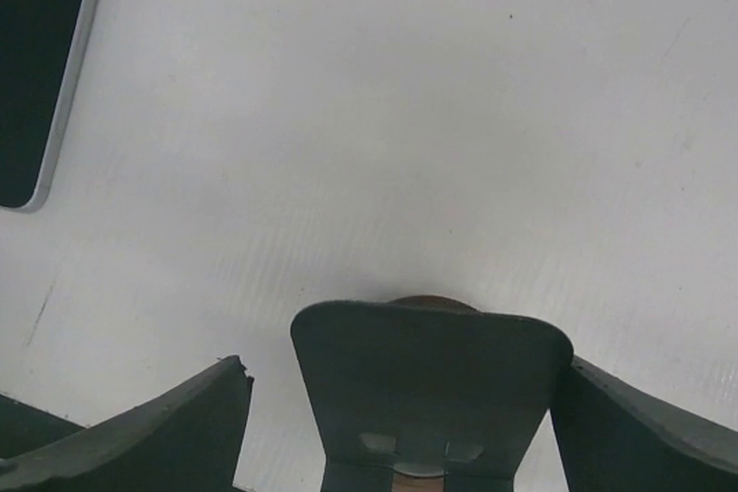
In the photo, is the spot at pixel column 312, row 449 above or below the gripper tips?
below
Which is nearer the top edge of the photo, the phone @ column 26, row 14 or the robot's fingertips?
the phone @ column 26, row 14
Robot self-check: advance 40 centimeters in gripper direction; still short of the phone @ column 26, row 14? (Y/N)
N
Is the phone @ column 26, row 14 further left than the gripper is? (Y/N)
Y
